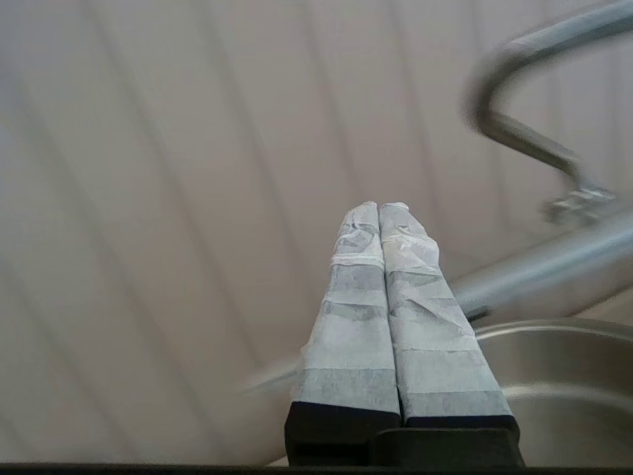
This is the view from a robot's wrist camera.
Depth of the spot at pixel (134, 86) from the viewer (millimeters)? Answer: 313 millimetres
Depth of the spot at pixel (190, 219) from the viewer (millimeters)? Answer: 358 millimetres
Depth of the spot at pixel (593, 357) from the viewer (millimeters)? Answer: 360 millimetres
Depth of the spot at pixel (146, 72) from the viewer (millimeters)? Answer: 311 millimetres
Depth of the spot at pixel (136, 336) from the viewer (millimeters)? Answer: 386 millimetres
